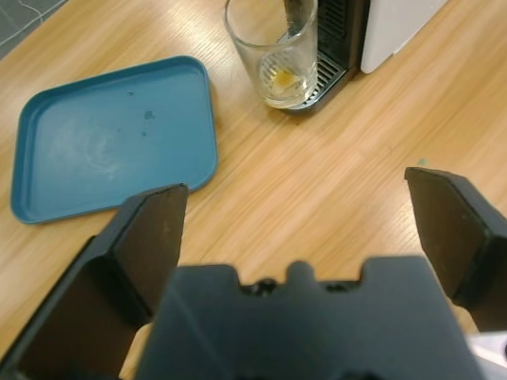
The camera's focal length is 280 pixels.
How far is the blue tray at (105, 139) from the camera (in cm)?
33.4
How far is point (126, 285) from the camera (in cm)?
7.8
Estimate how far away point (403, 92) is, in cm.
30.1
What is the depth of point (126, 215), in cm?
8.3
